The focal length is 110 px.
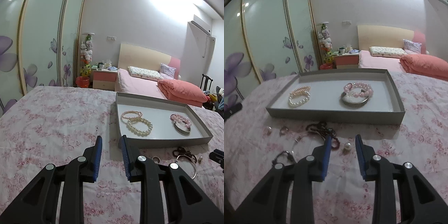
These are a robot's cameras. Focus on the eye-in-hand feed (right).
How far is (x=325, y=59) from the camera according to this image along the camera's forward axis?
79.23 inches

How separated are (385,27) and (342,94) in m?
2.146

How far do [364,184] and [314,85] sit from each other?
1.059 feet

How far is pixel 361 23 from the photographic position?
1491 millimetres

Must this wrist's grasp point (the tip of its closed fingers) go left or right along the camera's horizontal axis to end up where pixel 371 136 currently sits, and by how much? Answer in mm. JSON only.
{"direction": "right", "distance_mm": 51}

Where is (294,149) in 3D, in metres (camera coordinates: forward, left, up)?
(0.180, 0.080, -0.070)

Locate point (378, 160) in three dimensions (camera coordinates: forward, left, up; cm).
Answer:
(7.3, -3.4, -3.9)

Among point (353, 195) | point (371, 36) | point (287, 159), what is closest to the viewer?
point (353, 195)

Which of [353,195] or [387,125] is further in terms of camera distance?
[387,125]

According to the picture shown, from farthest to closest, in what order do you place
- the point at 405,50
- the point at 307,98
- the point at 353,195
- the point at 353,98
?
1. the point at 405,50
2. the point at 307,98
3. the point at 353,98
4. the point at 353,195

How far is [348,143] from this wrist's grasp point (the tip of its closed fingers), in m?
0.041

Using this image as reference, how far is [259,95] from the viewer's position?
41.4 cm

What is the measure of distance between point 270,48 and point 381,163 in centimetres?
140.1

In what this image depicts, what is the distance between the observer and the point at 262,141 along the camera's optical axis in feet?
0.664

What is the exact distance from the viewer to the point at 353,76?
335 millimetres

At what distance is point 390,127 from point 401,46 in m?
2.240

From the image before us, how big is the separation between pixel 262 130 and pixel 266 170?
12.0cm

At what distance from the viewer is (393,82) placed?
0.235m

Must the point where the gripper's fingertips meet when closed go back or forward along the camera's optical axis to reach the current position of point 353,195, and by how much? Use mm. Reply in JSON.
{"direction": "back", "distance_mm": 21}

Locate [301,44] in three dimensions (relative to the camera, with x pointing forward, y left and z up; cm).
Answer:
(142.8, 59.9, 112.2)

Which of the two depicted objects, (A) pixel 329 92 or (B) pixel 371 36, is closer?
(A) pixel 329 92

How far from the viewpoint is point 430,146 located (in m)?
0.126

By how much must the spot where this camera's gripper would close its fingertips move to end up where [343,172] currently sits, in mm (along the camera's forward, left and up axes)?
(9, 0, -52)

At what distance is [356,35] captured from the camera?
1.699 m

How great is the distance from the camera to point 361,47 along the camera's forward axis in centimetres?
179.4

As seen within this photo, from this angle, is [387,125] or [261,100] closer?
[387,125]

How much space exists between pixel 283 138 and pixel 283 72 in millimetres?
1306
